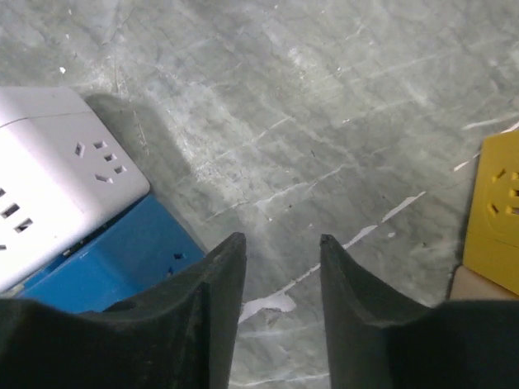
(1) Does dragging the blue cube socket leftward take it away from the middle of the image?
Solution: yes
(2) From the camera's view, which side of the blue cube socket, left or right, is nearer to the gripper?
Solution: right
